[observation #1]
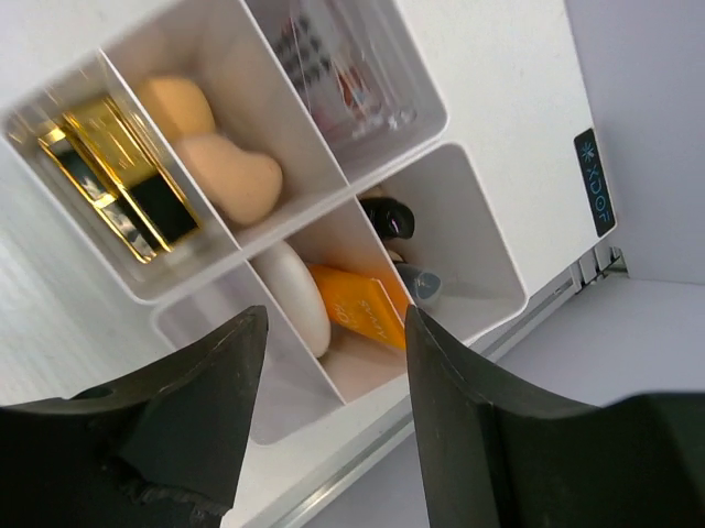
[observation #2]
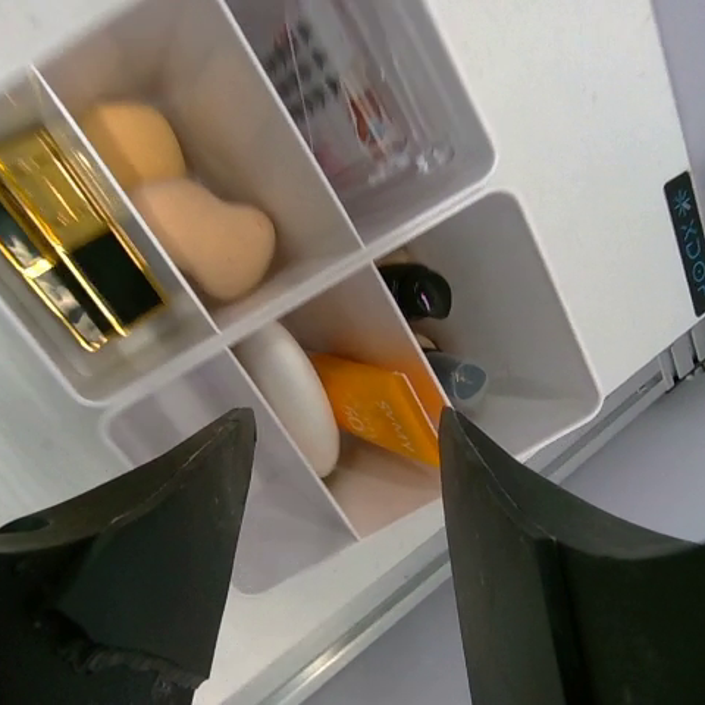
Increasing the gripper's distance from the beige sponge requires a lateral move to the right.
